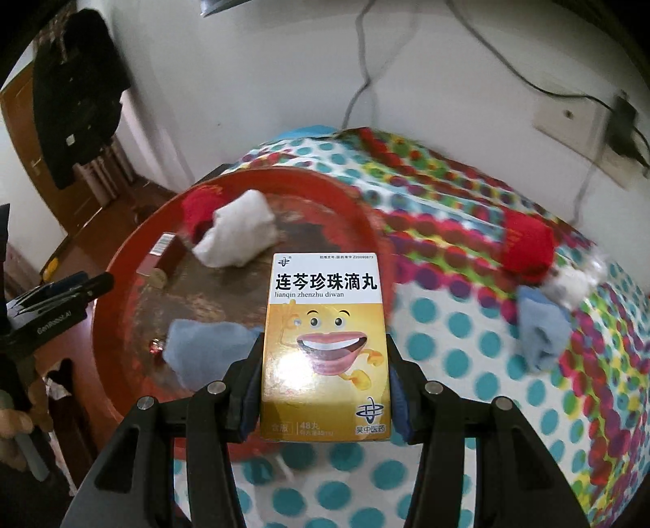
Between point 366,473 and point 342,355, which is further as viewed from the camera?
point 366,473

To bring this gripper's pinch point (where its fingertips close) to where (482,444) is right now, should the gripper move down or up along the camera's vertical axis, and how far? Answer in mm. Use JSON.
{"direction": "down", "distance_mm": 18}

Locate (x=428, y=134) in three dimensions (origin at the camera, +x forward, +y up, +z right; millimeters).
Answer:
(314, 215, 159)

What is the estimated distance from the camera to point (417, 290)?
21.3 centimetres

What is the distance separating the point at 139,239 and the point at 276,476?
1.035 ft

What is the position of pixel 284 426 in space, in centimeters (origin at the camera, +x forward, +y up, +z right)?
(8.2, -5.8, -1.5)

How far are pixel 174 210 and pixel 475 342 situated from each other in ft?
1.257

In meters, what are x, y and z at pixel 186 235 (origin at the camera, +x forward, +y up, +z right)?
(0.293, 0.052, -0.181)

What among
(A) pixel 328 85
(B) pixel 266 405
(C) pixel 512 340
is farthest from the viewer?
(A) pixel 328 85

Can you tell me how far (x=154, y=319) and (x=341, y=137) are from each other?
353mm

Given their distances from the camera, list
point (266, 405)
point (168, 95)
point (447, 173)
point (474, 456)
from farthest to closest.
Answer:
point (168, 95)
point (447, 173)
point (474, 456)
point (266, 405)

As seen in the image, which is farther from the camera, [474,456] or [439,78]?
[439,78]

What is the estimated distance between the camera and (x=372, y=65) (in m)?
0.272

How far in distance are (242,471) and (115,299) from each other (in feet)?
0.800

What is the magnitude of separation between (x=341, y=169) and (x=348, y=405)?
0.992ft

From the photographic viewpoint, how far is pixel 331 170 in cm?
31.5

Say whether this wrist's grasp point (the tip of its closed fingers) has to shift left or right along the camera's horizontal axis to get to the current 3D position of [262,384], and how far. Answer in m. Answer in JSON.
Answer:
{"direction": "left", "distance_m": 0.025}

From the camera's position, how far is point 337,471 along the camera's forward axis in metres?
0.134

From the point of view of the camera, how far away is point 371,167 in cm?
33.0

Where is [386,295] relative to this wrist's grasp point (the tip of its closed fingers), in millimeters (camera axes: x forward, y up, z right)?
(40, 22, 42)

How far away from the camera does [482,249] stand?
23.1 cm

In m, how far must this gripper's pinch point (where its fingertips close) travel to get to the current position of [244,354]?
0.066

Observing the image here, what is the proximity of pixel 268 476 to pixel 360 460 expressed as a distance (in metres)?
0.067

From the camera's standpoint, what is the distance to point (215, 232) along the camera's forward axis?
20.4 centimetres

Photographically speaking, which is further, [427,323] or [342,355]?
[427,323]

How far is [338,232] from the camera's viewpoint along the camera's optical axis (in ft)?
0.857

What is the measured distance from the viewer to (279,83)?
1.270 feet
